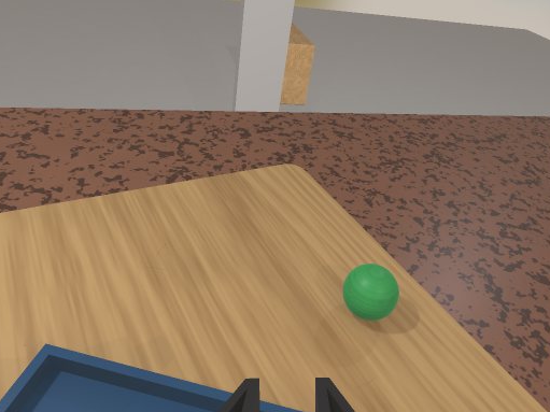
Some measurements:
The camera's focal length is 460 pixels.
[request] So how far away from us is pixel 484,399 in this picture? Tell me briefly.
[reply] It's roughly 0.290 m from the lens.
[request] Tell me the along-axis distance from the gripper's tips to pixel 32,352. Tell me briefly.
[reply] 0.114 m ahead.
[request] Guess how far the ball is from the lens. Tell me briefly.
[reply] Maybe 0.305 m.
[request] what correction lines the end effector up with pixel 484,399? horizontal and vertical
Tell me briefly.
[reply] Move 0.123 m to the right and 0.066 m down.
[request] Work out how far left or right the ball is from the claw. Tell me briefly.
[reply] Roughly 0.053 m to the right.
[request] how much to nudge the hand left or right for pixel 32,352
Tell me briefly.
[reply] 0.151 m to the left to line up with pixel 32,352.
